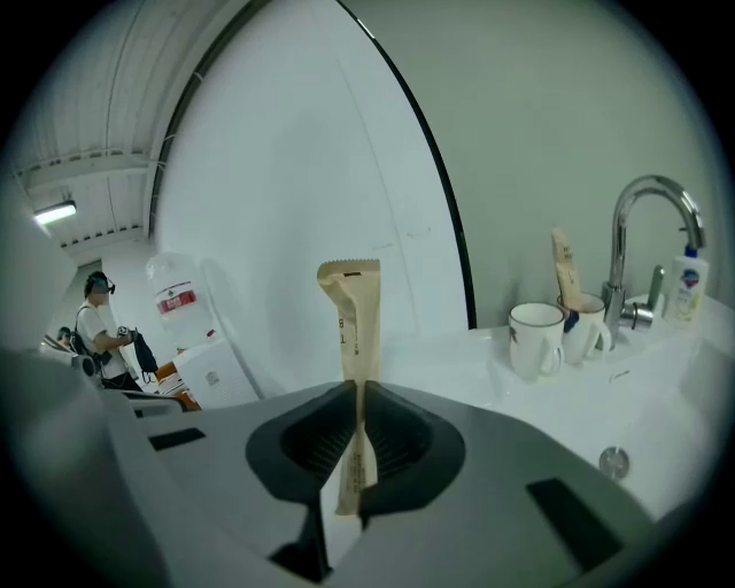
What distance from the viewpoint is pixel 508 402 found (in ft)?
0.590

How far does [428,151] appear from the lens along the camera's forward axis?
228 mm

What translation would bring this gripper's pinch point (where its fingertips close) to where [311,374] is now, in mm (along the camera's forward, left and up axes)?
(435, 167, -214)

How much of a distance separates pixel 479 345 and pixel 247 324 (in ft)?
2.589

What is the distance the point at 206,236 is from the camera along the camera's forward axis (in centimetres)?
63.1

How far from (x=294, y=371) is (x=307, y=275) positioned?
0.389 metres

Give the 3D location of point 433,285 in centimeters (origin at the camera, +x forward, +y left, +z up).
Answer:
(29.6, -12.4, 1.8)

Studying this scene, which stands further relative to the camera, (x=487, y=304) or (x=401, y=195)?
(x=487, y=304)

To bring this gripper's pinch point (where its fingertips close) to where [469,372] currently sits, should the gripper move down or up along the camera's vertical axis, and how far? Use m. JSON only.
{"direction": "down", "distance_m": 0.080}

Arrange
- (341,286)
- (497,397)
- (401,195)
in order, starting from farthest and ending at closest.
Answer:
(401,195)
(497,397)
(341,286)

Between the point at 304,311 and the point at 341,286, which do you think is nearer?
the point at 341,286

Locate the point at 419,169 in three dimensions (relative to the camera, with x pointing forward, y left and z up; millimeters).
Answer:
(244, -94, 210)

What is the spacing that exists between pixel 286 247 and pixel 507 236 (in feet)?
1.781

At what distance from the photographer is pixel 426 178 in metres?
0.245

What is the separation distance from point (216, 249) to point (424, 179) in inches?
32.25

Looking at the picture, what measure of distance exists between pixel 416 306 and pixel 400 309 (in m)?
0.033

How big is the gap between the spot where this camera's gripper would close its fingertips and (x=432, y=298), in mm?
241

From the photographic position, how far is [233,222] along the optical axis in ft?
1.629

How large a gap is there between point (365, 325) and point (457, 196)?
0.413 metres

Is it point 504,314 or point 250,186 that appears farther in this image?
point 250,186

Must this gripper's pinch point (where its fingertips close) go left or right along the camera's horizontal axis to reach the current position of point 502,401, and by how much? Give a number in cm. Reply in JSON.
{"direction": "right", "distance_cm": 20.5}

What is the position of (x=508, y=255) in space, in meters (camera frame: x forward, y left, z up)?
(0.337, -0.343, 0.095)

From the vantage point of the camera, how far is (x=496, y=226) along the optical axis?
1.088ft

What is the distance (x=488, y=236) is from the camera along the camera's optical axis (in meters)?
0.346

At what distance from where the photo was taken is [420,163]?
0.240m

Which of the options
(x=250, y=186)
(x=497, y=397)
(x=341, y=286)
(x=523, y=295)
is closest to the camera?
(x=341, y=286)

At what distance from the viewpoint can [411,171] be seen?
251mm
